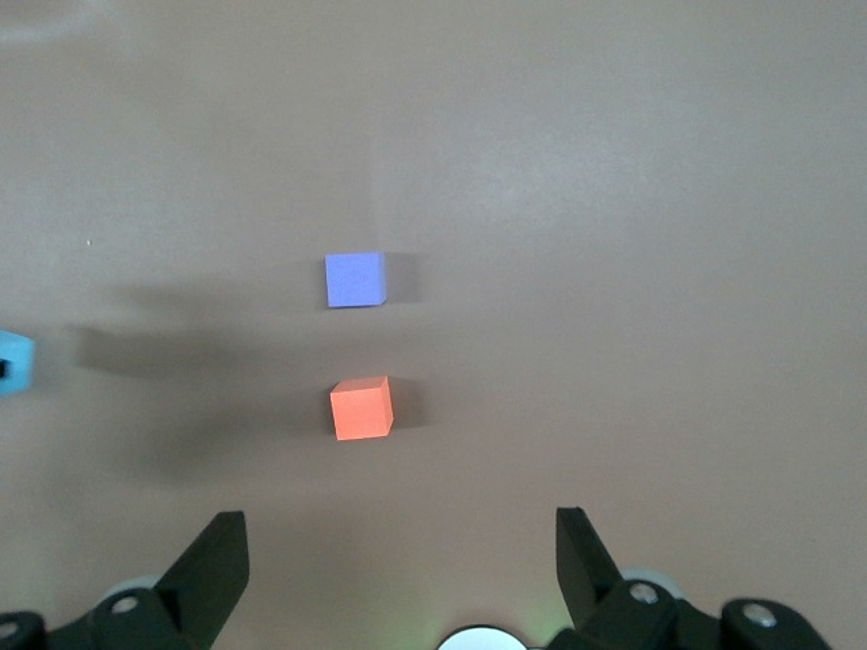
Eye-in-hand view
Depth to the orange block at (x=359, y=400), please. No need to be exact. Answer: About 63 centimetres from the camera.
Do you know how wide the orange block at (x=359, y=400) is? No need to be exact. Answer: I'd estimate 7 centimetres.
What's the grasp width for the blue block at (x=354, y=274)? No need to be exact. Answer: Best guess: 7 centimetres.
